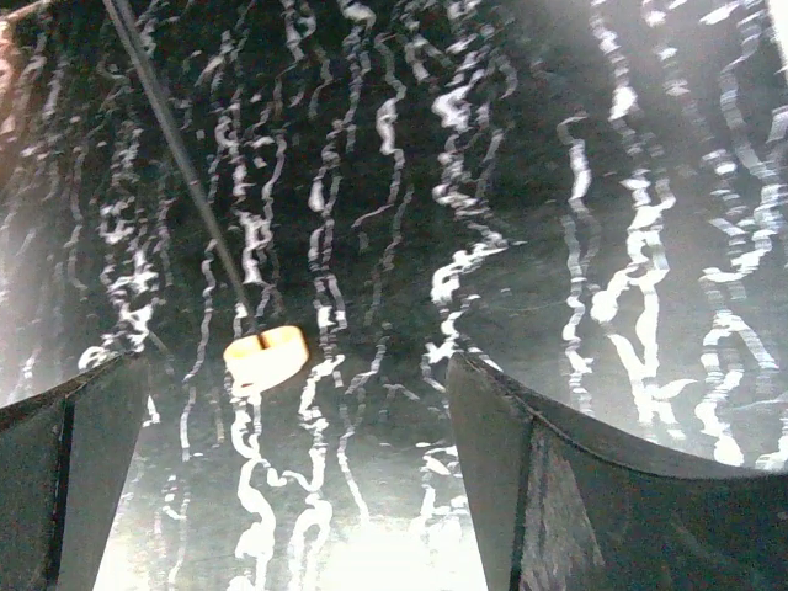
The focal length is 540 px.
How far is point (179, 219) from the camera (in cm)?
45.7
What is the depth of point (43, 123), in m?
0.53
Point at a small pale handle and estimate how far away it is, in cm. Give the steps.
Location: (261, 368)
Edge pixels: (229, 371), (305, 347)
Apparent size = √((305 - 229)² + (371 - 347)²) = 80 px
Real size ≈ 5.7 cm
Distance from the camera = focal length × real size / apparent size = 540 × 5.7 / 80 = 38.5 cm
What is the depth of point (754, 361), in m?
0.33
